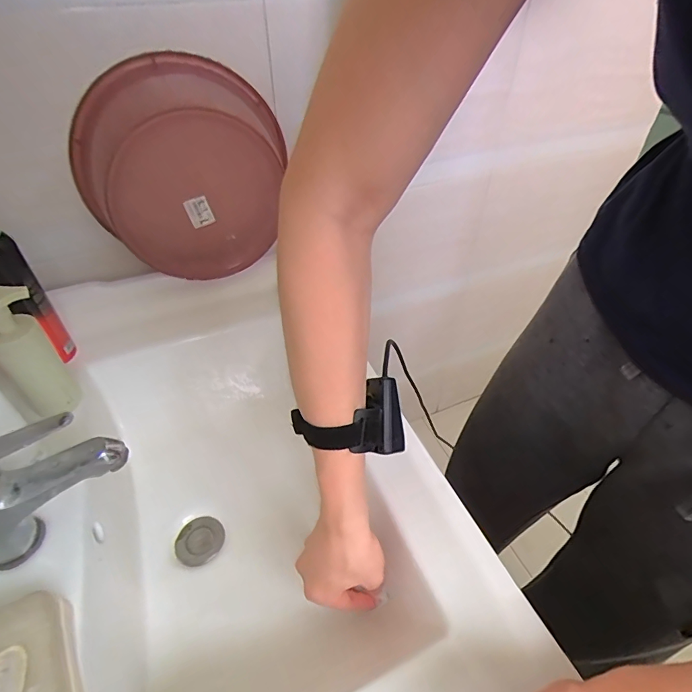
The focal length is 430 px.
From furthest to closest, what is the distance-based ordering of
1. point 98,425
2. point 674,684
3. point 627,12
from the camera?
point 627,12 > point 98,425 > point 674,684

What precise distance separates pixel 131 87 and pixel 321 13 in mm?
300

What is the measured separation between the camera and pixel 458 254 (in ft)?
3.404

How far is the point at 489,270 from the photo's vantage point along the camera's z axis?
44.34 inches

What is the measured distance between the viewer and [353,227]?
29.2 cm

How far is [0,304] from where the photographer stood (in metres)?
0.424

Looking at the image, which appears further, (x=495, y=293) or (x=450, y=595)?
(x=495, y=293)

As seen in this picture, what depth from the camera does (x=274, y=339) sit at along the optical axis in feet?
2.218

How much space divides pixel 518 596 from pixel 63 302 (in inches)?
26.36

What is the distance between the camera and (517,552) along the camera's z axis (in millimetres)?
851

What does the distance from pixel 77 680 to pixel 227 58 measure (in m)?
0.884

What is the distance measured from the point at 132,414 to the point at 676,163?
0.663 m

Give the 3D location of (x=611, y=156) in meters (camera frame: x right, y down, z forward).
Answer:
(0.633, -0.451, 1.023)

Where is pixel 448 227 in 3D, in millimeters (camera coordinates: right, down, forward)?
(229, -264, 958)

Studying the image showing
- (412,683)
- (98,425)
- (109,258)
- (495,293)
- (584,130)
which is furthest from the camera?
(495,293)

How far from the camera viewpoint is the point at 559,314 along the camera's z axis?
1.596 ft

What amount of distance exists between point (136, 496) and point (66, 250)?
39.8 centimetres

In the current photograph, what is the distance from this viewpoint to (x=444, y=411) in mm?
1506

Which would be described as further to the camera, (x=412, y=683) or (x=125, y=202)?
(x=125, y=202)

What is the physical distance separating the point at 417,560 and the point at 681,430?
264mm

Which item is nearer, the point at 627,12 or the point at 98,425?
the point at 98,425

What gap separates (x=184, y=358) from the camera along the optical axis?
62.5 cm

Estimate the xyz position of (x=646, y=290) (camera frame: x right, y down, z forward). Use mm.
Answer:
(258, -48, 369)
